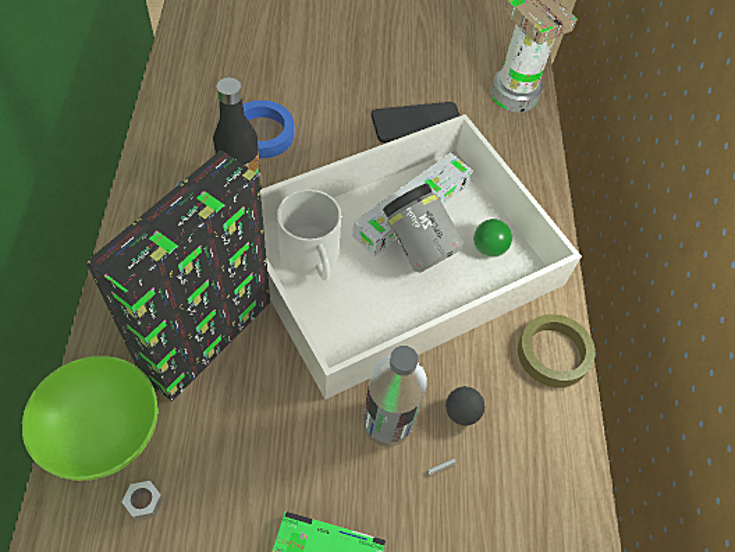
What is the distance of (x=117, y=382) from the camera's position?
903mm

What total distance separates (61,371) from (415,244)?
1.585 ft

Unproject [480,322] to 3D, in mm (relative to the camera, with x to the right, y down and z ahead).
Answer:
(160, 66, 999)

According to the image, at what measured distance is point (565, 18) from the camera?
1.10 m

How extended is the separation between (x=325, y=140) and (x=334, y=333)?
361 mm

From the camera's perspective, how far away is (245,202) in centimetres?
78.3

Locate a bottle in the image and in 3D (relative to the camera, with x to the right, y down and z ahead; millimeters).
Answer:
(394, 397), at (30, 135, 783)

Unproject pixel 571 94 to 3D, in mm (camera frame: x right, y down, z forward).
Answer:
(477, -424, 1668)

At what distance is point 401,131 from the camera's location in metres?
1.19

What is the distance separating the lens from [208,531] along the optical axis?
83.0 cm

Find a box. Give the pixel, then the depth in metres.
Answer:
(188, 273), 0.765 metres

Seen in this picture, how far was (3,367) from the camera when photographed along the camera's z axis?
109.3 cm

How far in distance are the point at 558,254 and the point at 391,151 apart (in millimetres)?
294

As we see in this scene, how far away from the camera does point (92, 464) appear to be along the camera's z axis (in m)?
0.85

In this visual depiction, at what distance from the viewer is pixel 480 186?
1.14 m

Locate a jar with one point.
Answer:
[422,227]

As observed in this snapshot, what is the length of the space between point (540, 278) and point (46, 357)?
866 millimetres

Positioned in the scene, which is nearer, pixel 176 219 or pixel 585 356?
pixel 176 219

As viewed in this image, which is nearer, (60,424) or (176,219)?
(176,219)
